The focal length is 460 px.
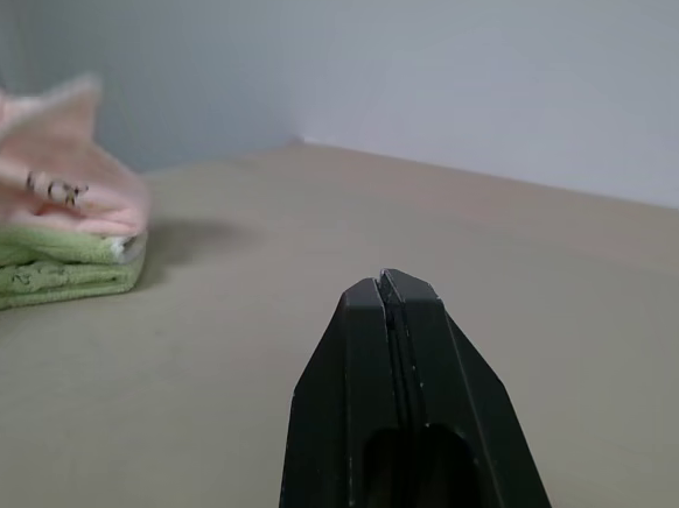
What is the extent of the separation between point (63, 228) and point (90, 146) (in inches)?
2.90

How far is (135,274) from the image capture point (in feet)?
1.245

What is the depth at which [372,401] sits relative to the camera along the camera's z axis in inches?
2.39

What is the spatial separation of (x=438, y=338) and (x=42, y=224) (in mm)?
399

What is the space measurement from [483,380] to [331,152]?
793mm

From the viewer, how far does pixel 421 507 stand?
63mm

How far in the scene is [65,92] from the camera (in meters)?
0.339

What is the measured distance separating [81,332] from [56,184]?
12.2 cm

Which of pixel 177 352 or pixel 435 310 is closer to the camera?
pixel 435 310

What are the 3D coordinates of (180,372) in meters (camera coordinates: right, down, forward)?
(-0.096, 0.071, 0.275)

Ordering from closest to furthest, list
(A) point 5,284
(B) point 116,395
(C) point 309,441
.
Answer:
(C) point 309,441 → (B) point 116,395 → (A) point 5,284

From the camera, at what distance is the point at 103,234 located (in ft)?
1.255

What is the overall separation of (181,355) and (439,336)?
0.838 feet

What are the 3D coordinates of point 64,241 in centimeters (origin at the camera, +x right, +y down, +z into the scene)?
(-22.4, -1.0, 37.2)

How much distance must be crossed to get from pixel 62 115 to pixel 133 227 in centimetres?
10.2

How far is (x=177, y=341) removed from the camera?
0.307 m

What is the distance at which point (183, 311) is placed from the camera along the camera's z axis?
34.5 centimetres

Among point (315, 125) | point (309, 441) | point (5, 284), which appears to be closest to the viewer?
point (309, 441)

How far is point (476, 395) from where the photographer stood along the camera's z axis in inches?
2.51

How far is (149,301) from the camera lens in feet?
1.189

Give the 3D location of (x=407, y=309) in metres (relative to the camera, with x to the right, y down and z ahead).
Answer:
(0.011, 0.009, 0.074)

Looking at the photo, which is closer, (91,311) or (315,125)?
(91,311)

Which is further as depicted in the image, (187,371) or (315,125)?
(315,125)
